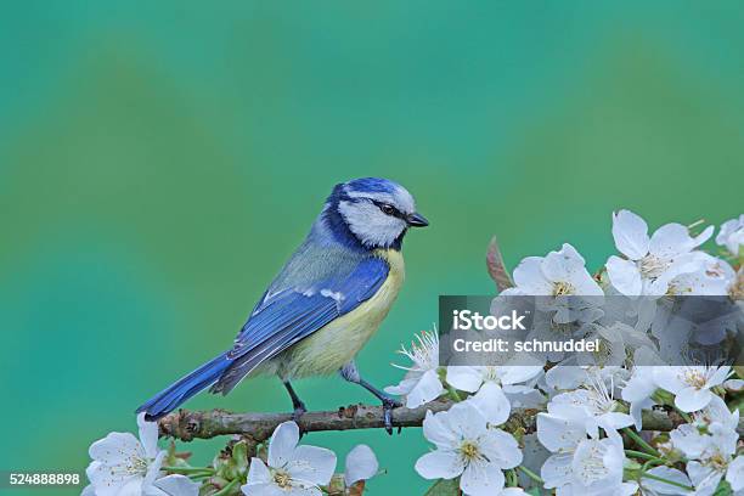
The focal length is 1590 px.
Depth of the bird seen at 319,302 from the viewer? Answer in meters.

0.487 m

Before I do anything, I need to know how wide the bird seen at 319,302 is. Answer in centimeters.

5.6 cm

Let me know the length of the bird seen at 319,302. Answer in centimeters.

10.4 cm

